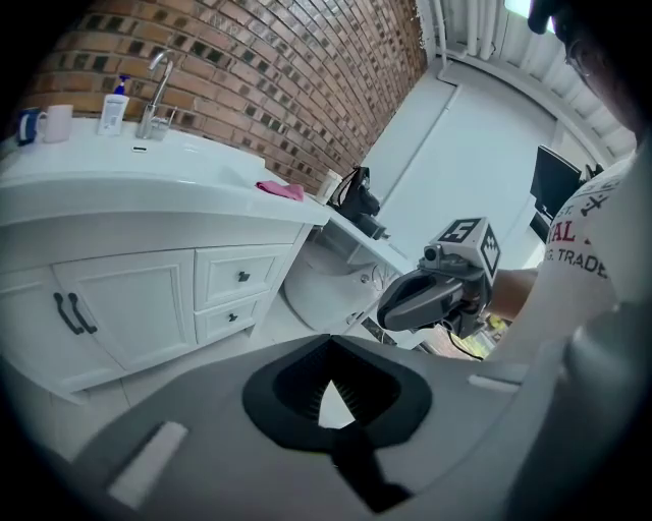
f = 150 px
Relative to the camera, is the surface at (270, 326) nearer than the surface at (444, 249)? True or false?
false

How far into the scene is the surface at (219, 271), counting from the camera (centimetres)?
34.4cm

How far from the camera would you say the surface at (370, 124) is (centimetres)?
99.4cm

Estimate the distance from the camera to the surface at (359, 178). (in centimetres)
84.3cm

